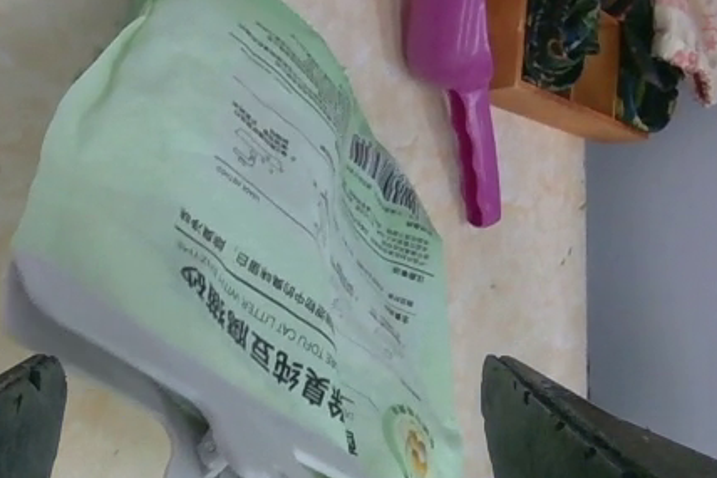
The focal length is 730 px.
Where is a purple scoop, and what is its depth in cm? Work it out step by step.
Position in the image: (444, 42)
Edge pixels: (410, 68), (492, 63)
Apparent size = √((492 − 410)² + (68 − 63)²) = 82 px
Real size ≈ 5.4 cm
Distance from the camera = focal length × real size ÷ apparent size = 730 × 5.4 ÷ 82 = 48.1 cm
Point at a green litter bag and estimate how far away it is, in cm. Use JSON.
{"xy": [226, 227], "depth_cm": 24.4}
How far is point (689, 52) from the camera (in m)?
0.633
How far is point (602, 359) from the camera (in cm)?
81.1
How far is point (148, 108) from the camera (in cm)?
24.0
